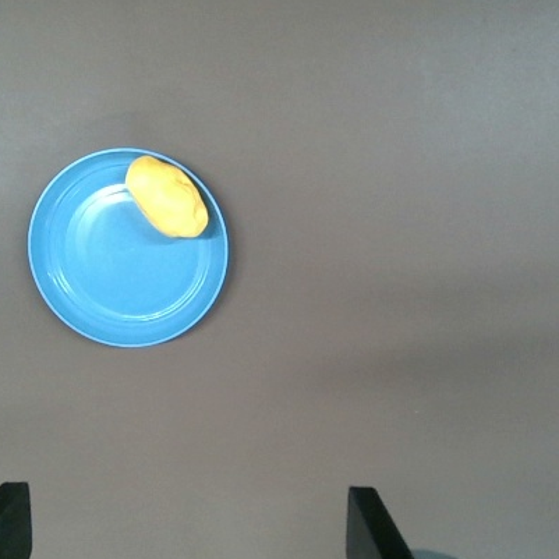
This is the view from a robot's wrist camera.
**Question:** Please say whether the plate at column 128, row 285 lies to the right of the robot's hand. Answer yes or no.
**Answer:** no

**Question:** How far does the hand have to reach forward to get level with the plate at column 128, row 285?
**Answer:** About 0.400 m along the axis.

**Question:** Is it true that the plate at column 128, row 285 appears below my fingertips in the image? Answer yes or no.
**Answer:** No.

